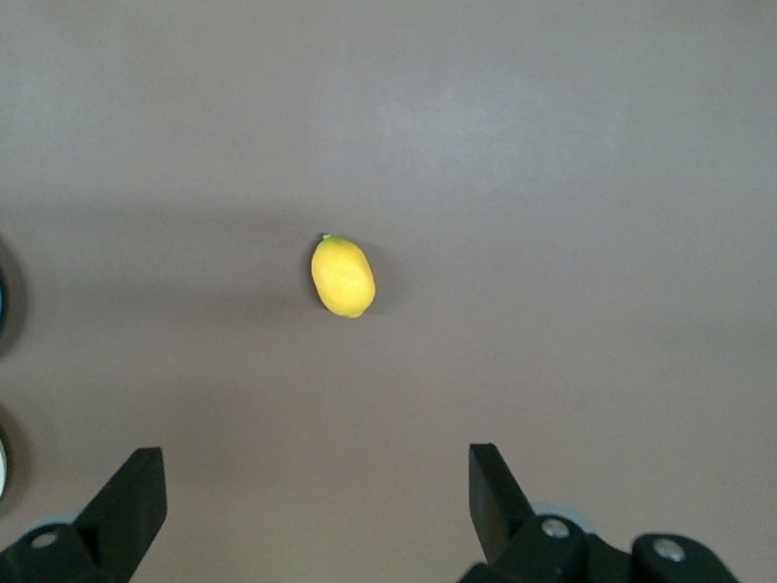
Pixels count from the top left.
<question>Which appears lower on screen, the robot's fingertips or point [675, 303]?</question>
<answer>the robot's fingertips</answer>
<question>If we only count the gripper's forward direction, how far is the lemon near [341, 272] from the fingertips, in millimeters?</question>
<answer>359</answer>
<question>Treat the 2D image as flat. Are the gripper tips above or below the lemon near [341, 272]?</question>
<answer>below</answer>
